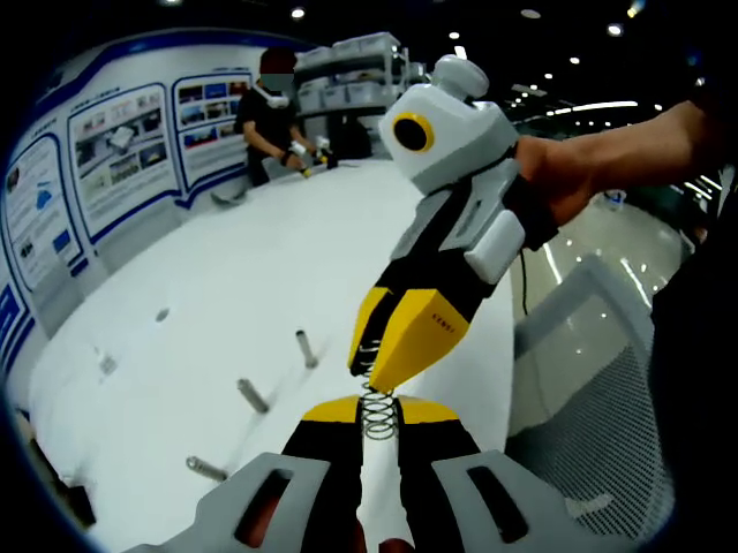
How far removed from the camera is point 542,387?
226 mm

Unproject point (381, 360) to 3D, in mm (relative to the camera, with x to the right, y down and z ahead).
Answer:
(3, 32, 96)

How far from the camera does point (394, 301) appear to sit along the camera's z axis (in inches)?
4.88

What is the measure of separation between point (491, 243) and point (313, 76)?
10.426ft

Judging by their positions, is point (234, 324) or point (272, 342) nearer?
point (272, 342)

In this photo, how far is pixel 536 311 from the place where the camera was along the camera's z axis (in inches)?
11.19

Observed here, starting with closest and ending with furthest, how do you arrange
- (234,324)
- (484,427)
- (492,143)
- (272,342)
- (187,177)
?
(492,143) < (484,427) < (272,342) < (234,324) < (187,177)

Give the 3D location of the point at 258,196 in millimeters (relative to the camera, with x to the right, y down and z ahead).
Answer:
(-520, -392, 984)

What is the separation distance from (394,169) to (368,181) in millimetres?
315

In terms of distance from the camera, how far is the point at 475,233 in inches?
3.79

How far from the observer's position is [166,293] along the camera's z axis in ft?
1.358

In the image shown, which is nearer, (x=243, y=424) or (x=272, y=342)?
(x=243, y=424)

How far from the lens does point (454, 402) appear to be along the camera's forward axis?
236mm

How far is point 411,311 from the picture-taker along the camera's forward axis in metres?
0.096

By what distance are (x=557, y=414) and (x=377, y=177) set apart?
1118 millimetres

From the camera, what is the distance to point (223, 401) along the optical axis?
0.234 metres

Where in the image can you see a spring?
(377, 423)

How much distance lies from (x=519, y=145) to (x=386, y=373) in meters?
0.160
